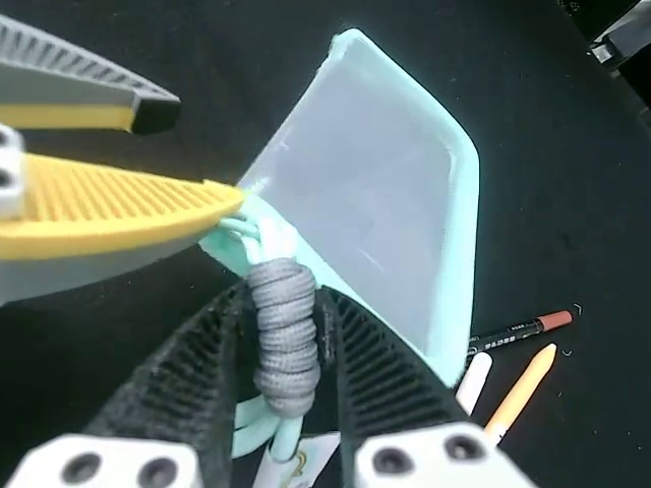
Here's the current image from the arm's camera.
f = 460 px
How far into the scene is the point at 148,406, counting from the camera?
Answer:
87 mm.
How far into the scene is the point at 576,61, counting from the camera?
Answer:
373 mm.
How far into the scene is the point at 193,54, counting from the camera?
Answer:
291 mm.
How far into the scene is the point at 106,379, counting from the camera?
Answer:
234 mm.
